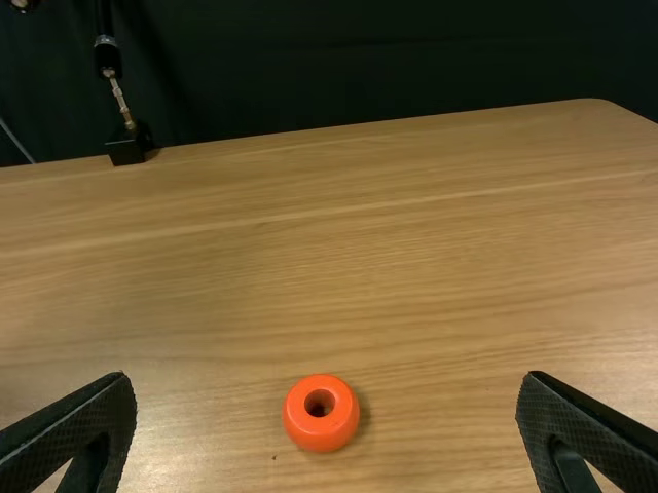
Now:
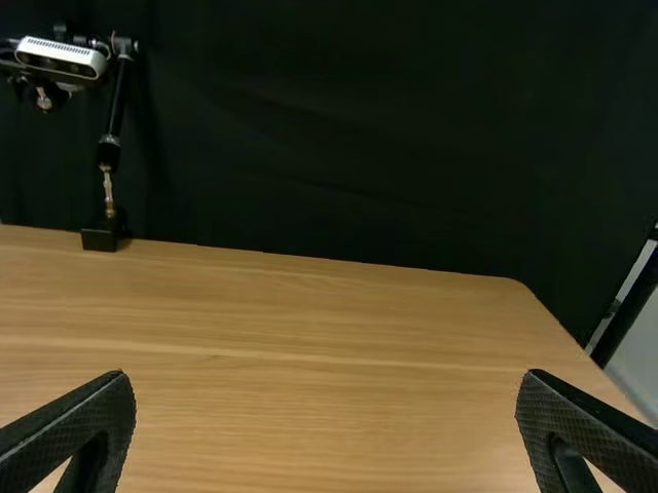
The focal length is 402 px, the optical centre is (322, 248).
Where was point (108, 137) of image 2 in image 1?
[102, 38]
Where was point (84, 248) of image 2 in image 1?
[115, 165]
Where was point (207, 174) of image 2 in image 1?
[218, 65]
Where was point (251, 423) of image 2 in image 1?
[313, 271]
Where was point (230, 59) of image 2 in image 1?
out of view
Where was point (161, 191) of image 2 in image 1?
[178, 98]
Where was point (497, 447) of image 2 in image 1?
[606, 248]
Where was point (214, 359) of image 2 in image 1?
[263, 226]
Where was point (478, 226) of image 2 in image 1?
[536, 47]
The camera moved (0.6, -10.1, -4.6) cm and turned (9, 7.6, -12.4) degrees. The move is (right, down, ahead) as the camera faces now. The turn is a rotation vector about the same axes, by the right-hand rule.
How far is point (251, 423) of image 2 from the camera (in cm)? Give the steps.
In image 1: (313, 271)
Lens distortion: small
Without the rotation = (313, 271) rotated by (-9, -7.6, 12.4) degrees = (247, 327)
Parallax in y = 327 − 423 = -96 px
Pixels from centre = 327 − 248 = 79 px
Depth = (focal length × move down − pixels from centre × move ahead) / parallax = (402 × (-10.1) − 79 × (-4.6)) / (-96) = (-4060.2 − (-363.4)) / (-96) = -3696.8 / (-96) = 38.5 cm
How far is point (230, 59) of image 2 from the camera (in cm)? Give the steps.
In image 1: out of view, so can't triangulate
Depth ≈ 61.2 cm
